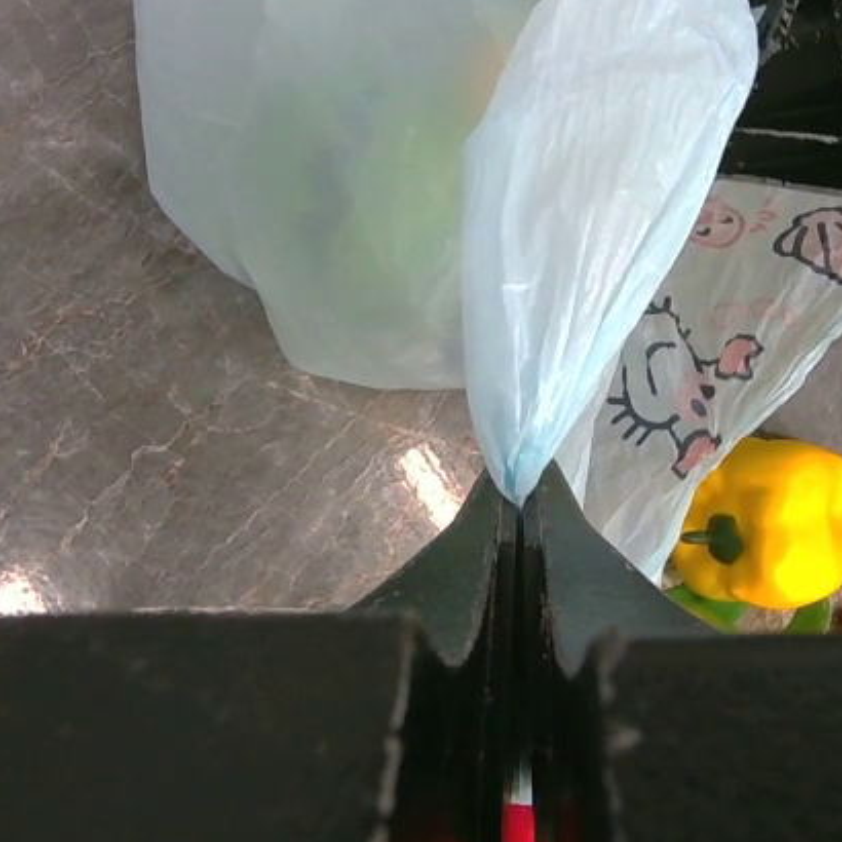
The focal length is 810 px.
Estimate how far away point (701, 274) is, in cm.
29.5
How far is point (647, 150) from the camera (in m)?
0.138
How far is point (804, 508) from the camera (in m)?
0.327
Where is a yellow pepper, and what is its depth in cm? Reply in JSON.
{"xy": [773, 537], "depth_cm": 32.0}
